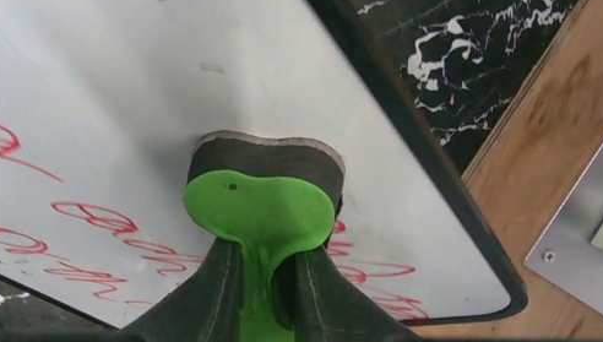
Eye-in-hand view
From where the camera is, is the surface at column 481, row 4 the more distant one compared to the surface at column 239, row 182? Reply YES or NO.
YES.
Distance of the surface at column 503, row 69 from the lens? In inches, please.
12.4 inches.
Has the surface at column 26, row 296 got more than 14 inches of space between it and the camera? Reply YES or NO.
NO.
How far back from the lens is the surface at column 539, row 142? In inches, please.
12.4 inches.
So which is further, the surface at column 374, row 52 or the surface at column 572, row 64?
The surface at column 572, row 64.
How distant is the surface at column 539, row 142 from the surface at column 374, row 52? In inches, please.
9.7 inches.
